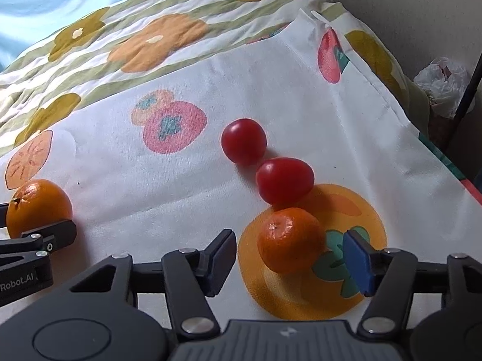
1. Viewing this image upside down (turned, not mirrored), which side of the orange @ [37, 207] is the small mandarin @ [289, 240] on, right or left?
left
2. To narrow the gap between the small mandarin @ [289, 240] and the orange @ [37, 207] by nudging only the orange @ [37, 207], which side of the orange @ [37, 207] do you touch, left or right, in the camera's view?
left
3. Laying a cloth over one half of the frame, right or left, which half leaves the part of the plastic bag @ [444, 83] covered?
right
4. Seen through the front of a slide of this image, which side holds the plastic bag @ [444, 83], left or right?
right
